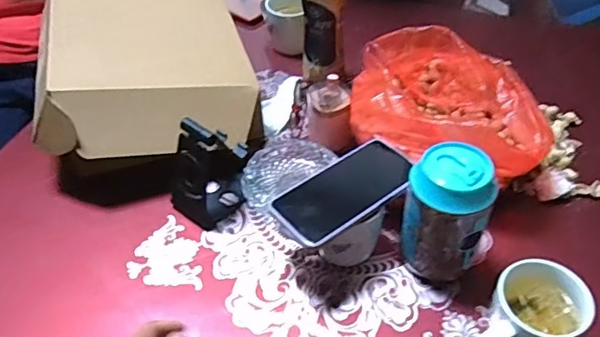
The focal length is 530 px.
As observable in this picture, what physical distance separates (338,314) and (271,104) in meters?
0.358

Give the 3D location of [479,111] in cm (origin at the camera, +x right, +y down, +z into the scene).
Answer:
(23.7, -7.5, 69.7)

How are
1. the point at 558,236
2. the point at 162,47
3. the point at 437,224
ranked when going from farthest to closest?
the point at 162,47 → the point at 558,236 → the point at 437,224

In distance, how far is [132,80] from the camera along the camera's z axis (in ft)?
2.165

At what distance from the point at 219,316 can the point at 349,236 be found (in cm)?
16.1

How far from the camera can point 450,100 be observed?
714 millimetres

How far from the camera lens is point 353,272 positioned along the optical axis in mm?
595

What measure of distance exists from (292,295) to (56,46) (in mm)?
435

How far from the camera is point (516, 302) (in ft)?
1.648

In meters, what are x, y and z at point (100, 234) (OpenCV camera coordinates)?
(-0.252, 0.084, 0.668)

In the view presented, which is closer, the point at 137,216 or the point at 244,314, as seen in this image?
the point at 244,314

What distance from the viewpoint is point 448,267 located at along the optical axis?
1.887 feet

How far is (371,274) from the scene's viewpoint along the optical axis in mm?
591

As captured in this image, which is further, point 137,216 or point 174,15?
point 174,15

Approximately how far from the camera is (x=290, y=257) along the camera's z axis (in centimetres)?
61.3

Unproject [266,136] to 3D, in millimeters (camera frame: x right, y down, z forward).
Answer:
(-48, -46, 756)

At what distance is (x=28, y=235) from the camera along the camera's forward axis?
2.191 feet

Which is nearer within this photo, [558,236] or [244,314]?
[244,314]

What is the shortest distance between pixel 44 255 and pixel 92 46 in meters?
0.275

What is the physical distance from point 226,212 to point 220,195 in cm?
2.9

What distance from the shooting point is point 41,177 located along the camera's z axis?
27.75 inches

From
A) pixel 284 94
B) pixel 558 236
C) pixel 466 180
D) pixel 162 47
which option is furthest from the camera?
pixel 284 94

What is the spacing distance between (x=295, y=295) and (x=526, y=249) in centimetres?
27.2
